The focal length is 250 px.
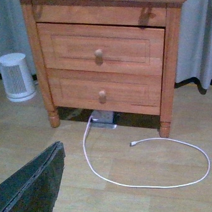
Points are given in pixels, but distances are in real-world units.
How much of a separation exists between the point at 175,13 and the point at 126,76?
23.9 centimetres

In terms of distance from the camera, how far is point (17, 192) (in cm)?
7.7

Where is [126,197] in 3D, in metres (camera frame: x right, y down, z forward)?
(0.061, 0.257, 0.712)

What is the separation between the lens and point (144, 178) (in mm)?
751

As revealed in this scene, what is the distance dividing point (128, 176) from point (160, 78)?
31.2 cm

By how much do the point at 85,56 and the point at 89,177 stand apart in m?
0.37

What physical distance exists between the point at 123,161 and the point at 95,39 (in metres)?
0.39

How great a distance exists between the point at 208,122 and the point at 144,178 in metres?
0.39

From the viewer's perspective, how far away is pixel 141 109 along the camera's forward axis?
0.82m

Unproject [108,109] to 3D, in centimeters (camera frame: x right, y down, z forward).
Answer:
(1.0, 1.3, 85.9)

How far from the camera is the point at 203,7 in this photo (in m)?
0.85

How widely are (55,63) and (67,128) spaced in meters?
0.29

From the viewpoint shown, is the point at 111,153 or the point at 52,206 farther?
the point at 111,153

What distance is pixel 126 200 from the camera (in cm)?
70.2

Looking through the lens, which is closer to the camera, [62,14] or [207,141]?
[62,14]

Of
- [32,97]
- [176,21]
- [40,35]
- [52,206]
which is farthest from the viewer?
[32,97]

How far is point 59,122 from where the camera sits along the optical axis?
98.9 centimetres

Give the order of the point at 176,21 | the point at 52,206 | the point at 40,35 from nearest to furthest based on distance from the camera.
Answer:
1. the point at 52,206
2. the point at 176,21
3. the point at 40,35

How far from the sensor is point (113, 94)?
0.82 meters

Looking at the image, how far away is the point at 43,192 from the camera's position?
3.53 inches

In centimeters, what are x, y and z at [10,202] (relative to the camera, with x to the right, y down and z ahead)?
(-2.6, 2.6, 7.4)

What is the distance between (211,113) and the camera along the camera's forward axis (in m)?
1.00

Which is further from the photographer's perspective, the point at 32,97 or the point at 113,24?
the point at 32,97
